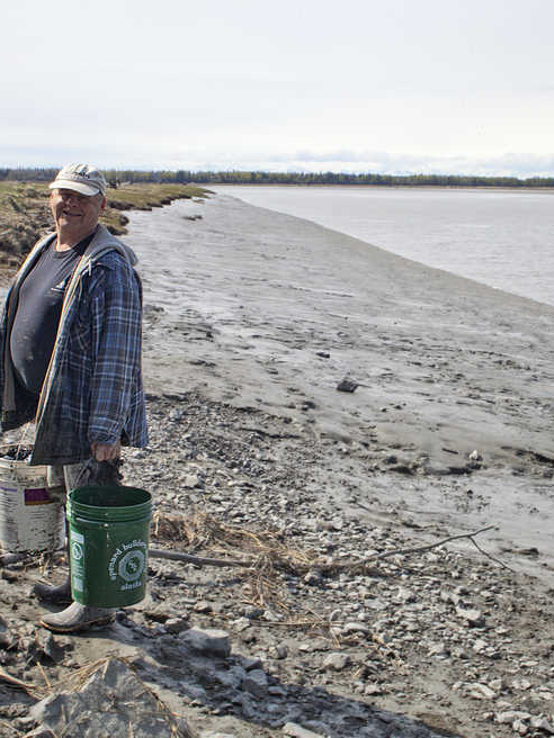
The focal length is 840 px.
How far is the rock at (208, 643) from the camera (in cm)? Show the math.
Opposite edges: (179, 639), (232, 645)
Actual span ≈ 31.3 cm
Span in the image = √((232 − 179)² + (645 − 639)²) = 53 px
Distance = focal length × actual span ÷ span in the image = 840 × 31.3 ÷ 53 = 496.1 cm
